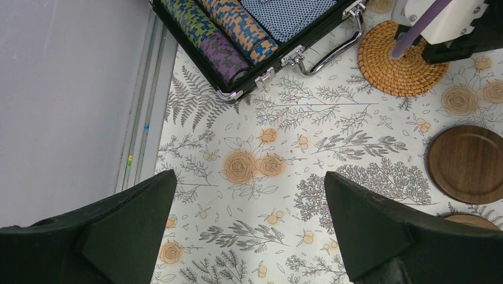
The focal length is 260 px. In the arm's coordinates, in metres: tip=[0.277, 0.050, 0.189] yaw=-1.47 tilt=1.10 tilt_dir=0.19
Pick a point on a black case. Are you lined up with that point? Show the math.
Black case: at (263, 71)
Where the gripper would land if it went straight down: (273, 189)
Gap right in the image ≈ -0.008 m
Gap up in the image ≈ 0.142 m
Image right, in the arm's axes = (cos(yaw), sin(yaw)) = (cos(-1.47), sin(-1.47)) = (0.101, -0.995)
Image up, in the arm's axes = (-sin(yaw), cos(yaw)) = (0.995, 0.101)
Move = gap right × image right + gap up × image up = -0.008 × (0.101, -0.995) + 0.142 × (0.995, 0.101) = (0.140, 0.022) m
Goal = tip + move = (0.277, 0.050) + (0.140, 0.022) = (0.417, 0.072) m
Distance to move = √(0.140² + 0.022²) = 0.142 m
Lined up (within 0.02 m)? 0.142 ≥ 0.02, so no
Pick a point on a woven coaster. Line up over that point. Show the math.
Woven coaster: at (404, 77)
Where the gripper would land if it went straight down: (273, 189)
Gap right in the image ≈ 0.166 m
Gap up in the image ≈ 0.137 m
Image right, in the arm's axes = (cos(yaw), sin(yaw)) = (cos(-1.47), sin(-1.47)) = (0.101, -0.995)
Image up, in the arm's axes = (-sin(yaw), cos(yaw)) = (0.995, 0.101)
Move = gap right × image right + gap up × image up = 0.166 × (0.101, -0.995) + 0.137 × (0.995, 0.101) = (0.153, -0.151) m
Goal = tip + move = (0.277, 0.050) + (0.153, -0.151) = (0.430, -0.101) m
Distance to move = √(0.153² + (-0.151)²) = 0.215 m
Lined up already (within 0.02 m)? 0.215 ≥ 0.02, so no
